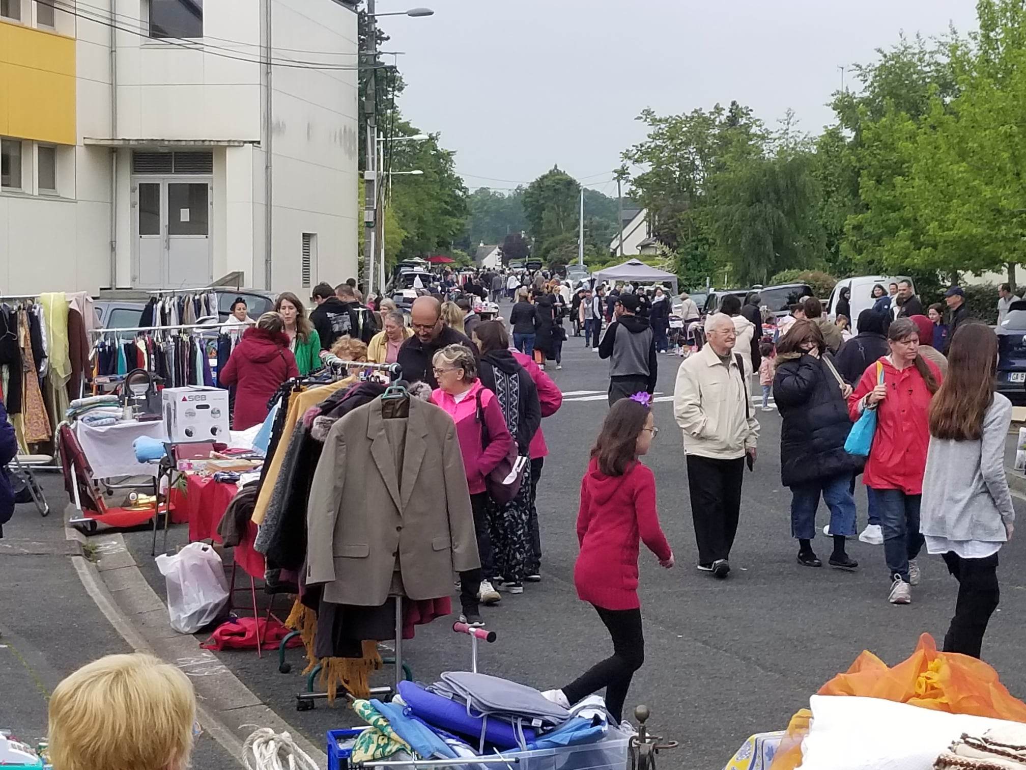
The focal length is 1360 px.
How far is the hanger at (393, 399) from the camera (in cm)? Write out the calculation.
Opposite edges: (398, 379), (398, 419)
Physical span ≈ 19.7 cm
Span in the image = 419 − 379 = 40 px
Depth = focal length × physical span / span in the image = 1360 × 19.7 / 40 = 669.8 cm
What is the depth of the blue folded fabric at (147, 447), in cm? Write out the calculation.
Opposite edges: (133, 449), (165, 449)
Physical span ≈ 25.3 cm
Span in the image = 165 − 133 = 32 px
Depth = focal length × physical span / span in the image = 1360 × 25.3 / 32 = 1075.2 cm
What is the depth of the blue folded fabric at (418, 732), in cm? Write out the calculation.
Opposite edges: (374, 699), (439, 759)
Physical span ≈ 28.7 cm
Span in the image = √((439 − 374)² + (759 − 699)²) = 88 px
Depth = focal length × physical span / span in the image = 1360 × 28.7 / 88 = 443.5 cm
